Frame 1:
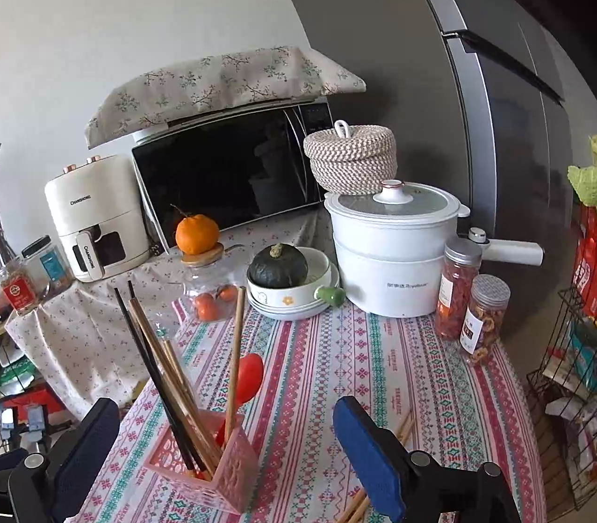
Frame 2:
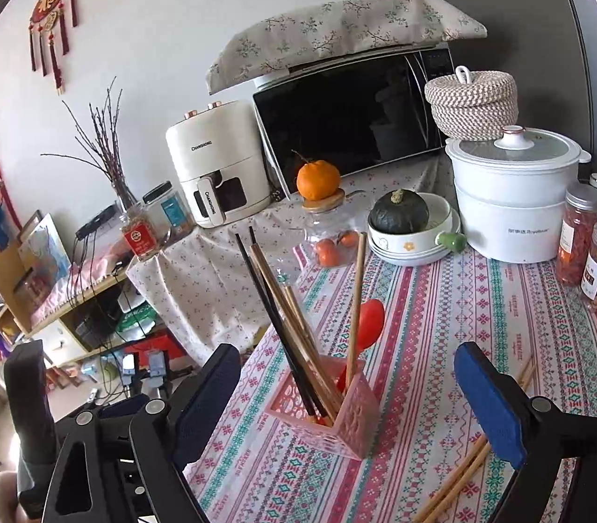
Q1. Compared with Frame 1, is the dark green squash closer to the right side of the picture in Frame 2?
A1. yes

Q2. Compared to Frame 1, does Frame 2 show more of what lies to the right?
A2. no

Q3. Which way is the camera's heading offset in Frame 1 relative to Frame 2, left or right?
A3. right

